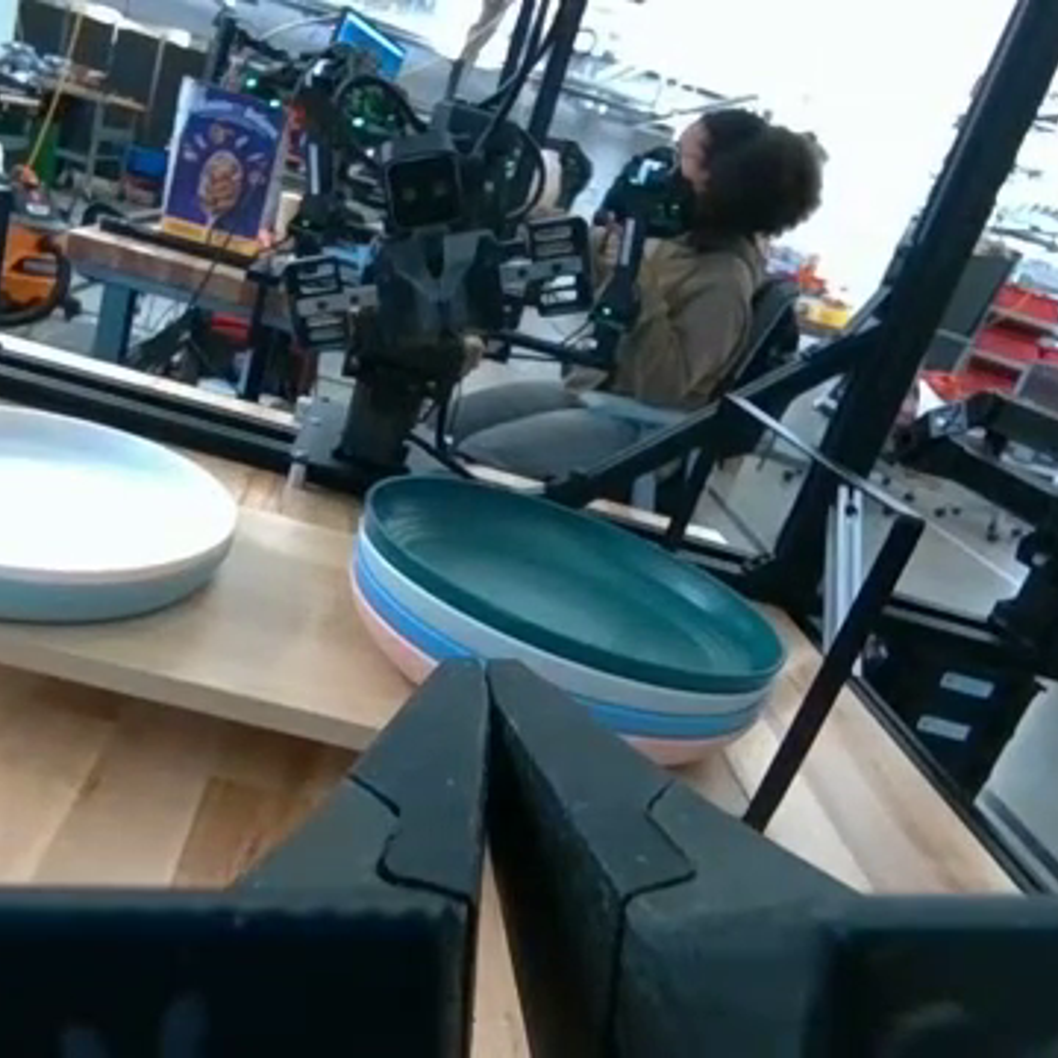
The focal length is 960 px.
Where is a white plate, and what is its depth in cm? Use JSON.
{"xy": [10, 495], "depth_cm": 44.7}
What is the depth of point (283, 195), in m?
1.863
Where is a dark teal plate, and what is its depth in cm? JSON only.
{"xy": [527, 562], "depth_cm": 46.4}
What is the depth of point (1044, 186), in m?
4.112
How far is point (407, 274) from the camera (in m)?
0.561
